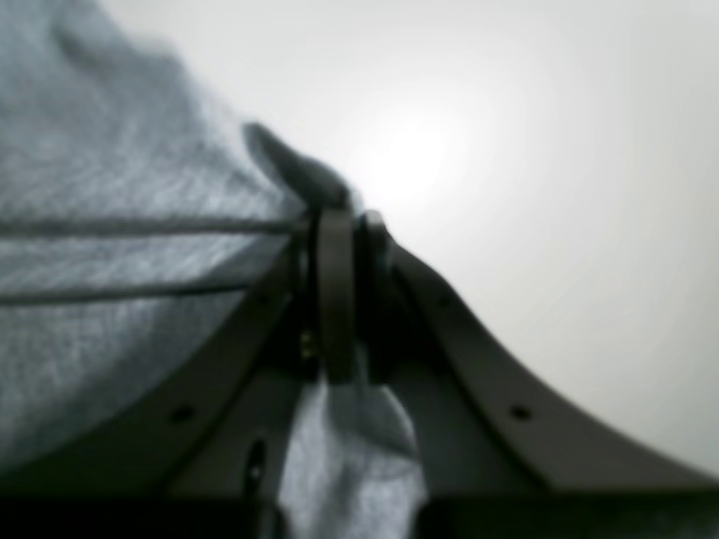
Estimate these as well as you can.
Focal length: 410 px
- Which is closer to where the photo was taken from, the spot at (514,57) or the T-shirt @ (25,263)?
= T-shirt @ (25,263)
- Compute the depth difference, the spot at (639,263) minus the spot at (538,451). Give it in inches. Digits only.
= 7.7
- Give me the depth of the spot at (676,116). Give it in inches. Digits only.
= 10.4
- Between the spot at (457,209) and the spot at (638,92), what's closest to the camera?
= spot at (457,209)
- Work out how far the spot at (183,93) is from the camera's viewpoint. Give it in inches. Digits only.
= 5.3
